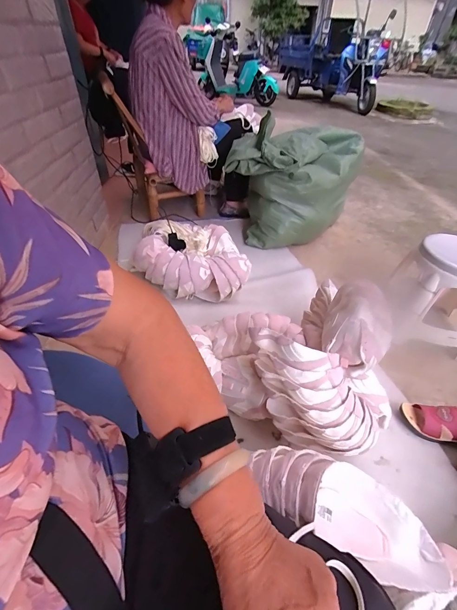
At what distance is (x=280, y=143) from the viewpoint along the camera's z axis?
130.8 centimetres

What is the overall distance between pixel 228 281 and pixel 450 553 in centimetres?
82.5

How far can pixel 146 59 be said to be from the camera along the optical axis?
1.113 metres

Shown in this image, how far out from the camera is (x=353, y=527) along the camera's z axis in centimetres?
45.7

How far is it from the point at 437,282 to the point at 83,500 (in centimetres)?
101.4

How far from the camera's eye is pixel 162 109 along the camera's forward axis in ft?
3.899

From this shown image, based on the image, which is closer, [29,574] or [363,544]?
[29,574]

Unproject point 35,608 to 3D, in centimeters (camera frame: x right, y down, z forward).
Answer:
(-12.0, 18.8, 18.7)

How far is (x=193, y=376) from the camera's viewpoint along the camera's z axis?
0.854 ft

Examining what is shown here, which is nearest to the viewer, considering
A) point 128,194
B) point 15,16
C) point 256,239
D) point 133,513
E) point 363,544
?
point 133,513

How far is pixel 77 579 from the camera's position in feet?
0.687

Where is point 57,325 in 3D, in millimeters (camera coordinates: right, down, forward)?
(-122, 15, 215)

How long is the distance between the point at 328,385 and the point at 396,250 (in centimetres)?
124.2

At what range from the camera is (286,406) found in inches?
26.45

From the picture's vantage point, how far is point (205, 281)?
107.7 cm

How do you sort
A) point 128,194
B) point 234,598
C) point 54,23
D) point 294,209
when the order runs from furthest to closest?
point 128,194, point 294,209, point 54,23, point 234,598

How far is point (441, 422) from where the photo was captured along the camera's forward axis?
75.2 cm

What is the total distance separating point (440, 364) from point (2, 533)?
112.4cm

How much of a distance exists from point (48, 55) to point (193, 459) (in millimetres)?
1180

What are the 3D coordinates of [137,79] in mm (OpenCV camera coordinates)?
(-348, -863, 1153)

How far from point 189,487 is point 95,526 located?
0.085m

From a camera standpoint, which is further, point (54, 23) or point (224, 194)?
point (224, 194)
